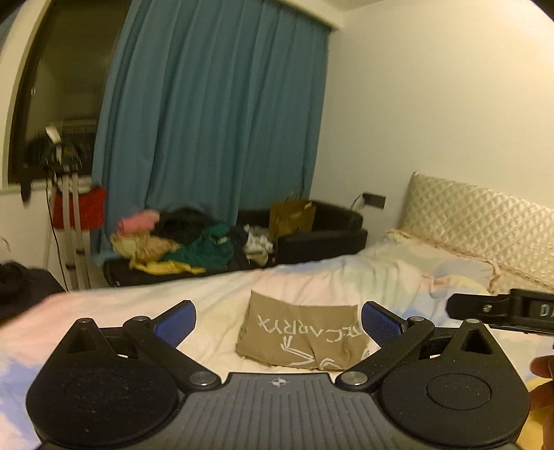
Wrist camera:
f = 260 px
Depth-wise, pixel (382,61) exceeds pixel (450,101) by 1 ft.
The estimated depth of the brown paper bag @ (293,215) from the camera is 6 ft.
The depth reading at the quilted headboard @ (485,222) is 3 ft.
